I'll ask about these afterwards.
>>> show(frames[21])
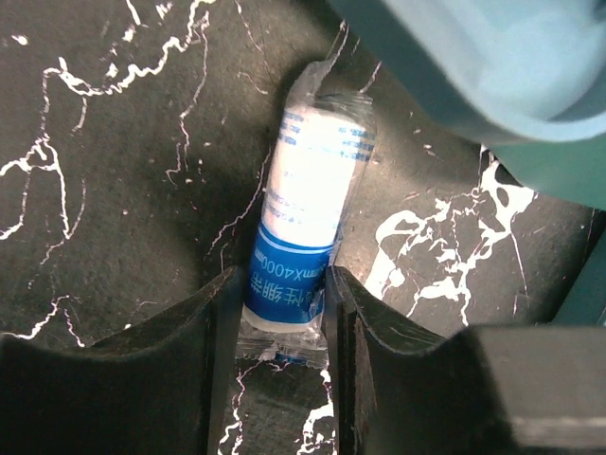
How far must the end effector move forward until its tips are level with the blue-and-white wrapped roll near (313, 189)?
Looks like 0.009 m.
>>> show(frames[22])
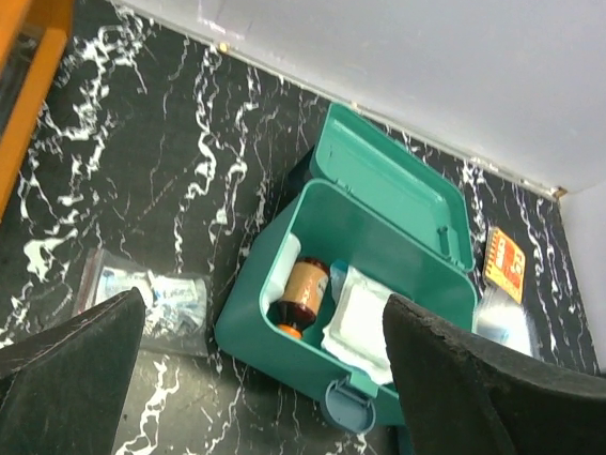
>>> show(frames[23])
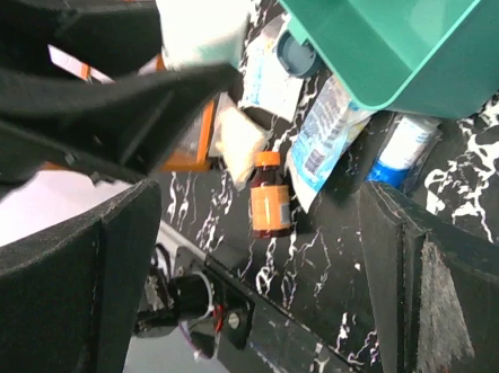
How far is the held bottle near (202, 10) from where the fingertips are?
I'd put it at 0.101 m.
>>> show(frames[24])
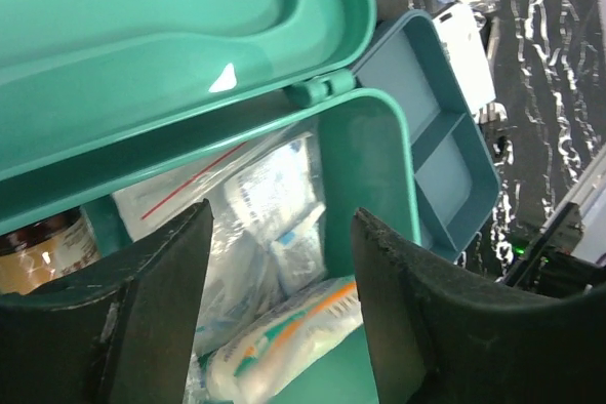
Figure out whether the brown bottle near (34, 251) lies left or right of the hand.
It's left for the brown bottle near (34, 251).
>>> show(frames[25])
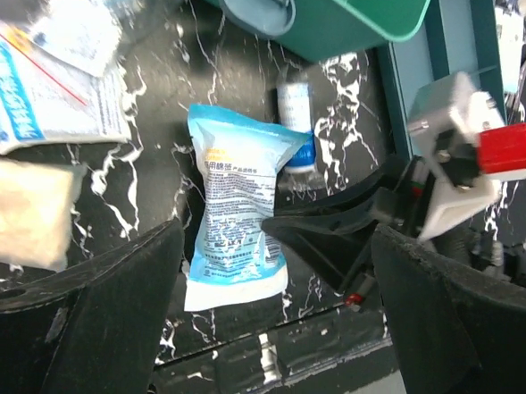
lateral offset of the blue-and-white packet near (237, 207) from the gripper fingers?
Roughly 0.031 m left.
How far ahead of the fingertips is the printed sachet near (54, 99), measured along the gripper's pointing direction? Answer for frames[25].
Around 0.126 m forward.
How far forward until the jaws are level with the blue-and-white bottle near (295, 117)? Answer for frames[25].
Approximately 0.171 m.
